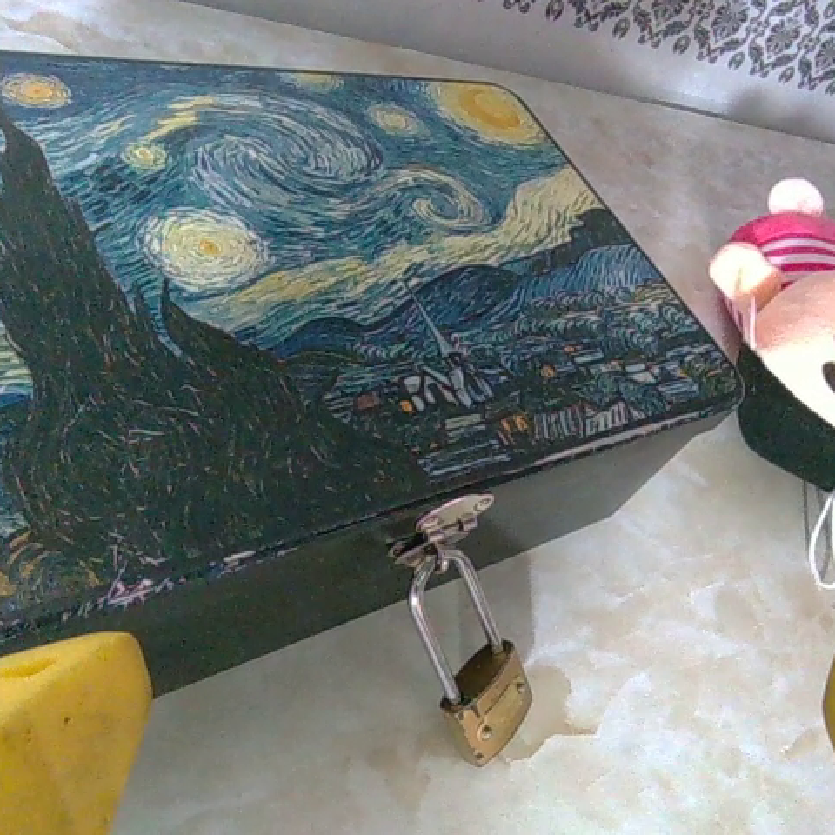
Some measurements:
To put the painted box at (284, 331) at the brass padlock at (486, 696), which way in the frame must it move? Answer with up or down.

down

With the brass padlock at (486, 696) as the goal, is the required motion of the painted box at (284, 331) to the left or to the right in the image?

right

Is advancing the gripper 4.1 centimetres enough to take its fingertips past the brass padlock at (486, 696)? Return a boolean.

false

